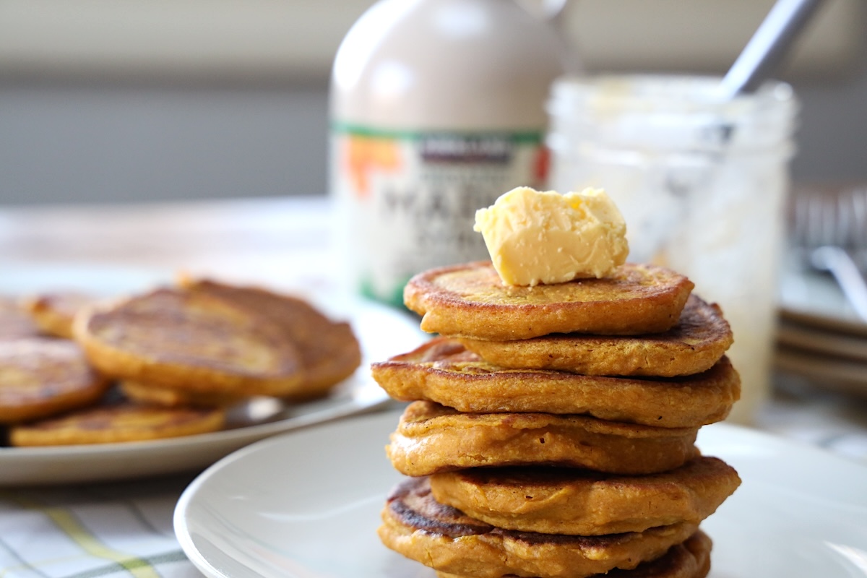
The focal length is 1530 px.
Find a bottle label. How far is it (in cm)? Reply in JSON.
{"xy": [422, 196], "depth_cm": 61.1}
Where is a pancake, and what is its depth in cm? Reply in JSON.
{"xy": [555, 389], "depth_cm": 39.0}
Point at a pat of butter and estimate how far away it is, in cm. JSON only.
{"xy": [553, 235], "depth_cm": 40.8}
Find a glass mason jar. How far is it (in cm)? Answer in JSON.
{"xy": [690, 190], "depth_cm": 54.0}
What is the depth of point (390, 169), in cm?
61.4
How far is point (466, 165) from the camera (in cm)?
60.9
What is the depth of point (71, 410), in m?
0.492
